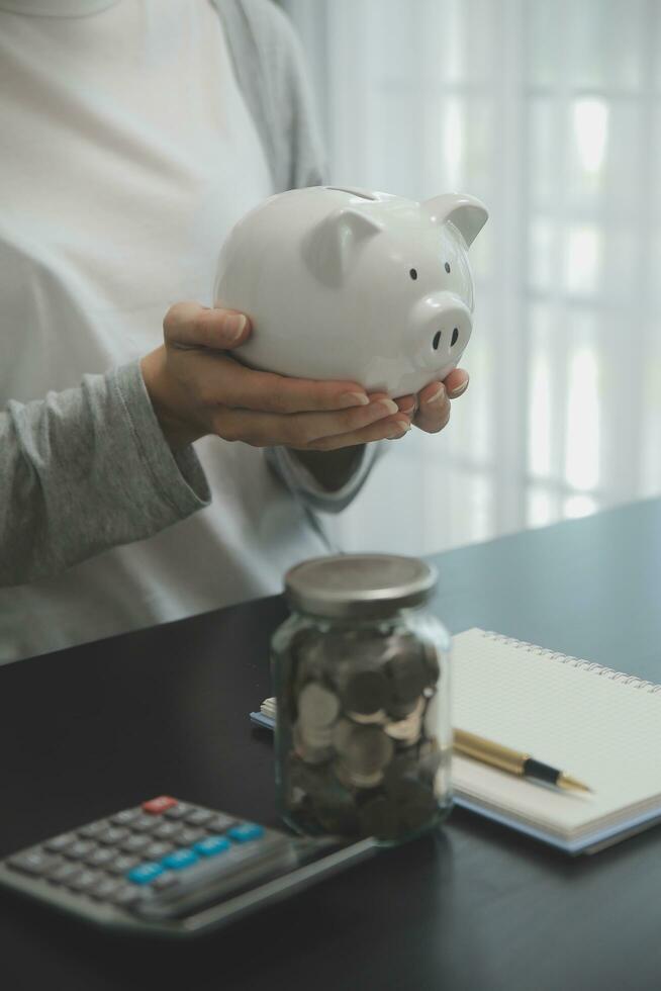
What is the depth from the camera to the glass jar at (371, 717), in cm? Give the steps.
Edge pixels: (359, 553), (364, 839)
Physical size across the view ≈ 12.8 cm
Size in pixels = √((364 − 359)² + (839 − 553)²) = 286 px
Focal length ≈ 2440 px
Distance from the camera = focal length × physical size ÷ size in pixels = 2440 × 12.8 ÷ 286 = 109.2 cm
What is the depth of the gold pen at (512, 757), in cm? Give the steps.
Edge pixels: (453, 738), (590, 792)
Physical size across the view ≈ 7.0 cm
Size in pixels = √((590 − 453)² + (792 − 738)²) = 147 px
Distance from the camera = focal length × physical size ÷ size in pixels = 2440 × 7.0 ÷ 147 = 116.2 cm
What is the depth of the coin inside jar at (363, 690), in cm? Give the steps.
Edge pixels: (344, 693), (389, 693)
Physical size across the view ≈ 2.0 cm
Size in pixels = 389 − 344 = 45 px
Distance from the camera = focal length × physical size ÷ size in pixels = 2440 × 2.0 ÷ 45 = 108.4 cm
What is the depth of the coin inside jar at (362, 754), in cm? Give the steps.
Edge pixels: (365, 727), (365, 788)
Physical size across the view ≈ 2.7 cm
Size in pixels = 788 − 727 = 61 px
Distance from the camera = focal length × physical size ÷ size in pixels = 2440 × 2.7 ÷ 61 = 108.0 cm
